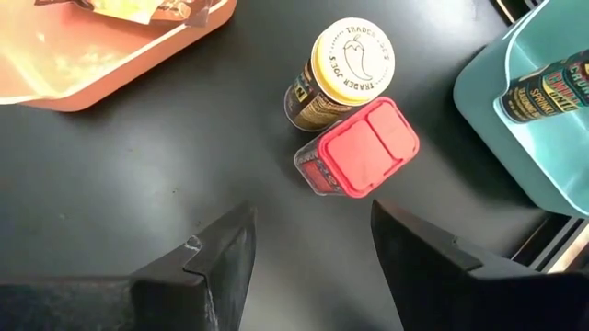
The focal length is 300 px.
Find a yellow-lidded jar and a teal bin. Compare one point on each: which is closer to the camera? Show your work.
Yellow-lidded jar: at (346, 76), depth ≈ 16.9 cm
Teal bin: at (540, 147), depth ≈ 32.3 cm
Depths: 16.9 < 32.3
Answer: yellow-lidded jar
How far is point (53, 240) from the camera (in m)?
0.225
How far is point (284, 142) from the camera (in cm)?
26.9
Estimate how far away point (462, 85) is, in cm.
28.9
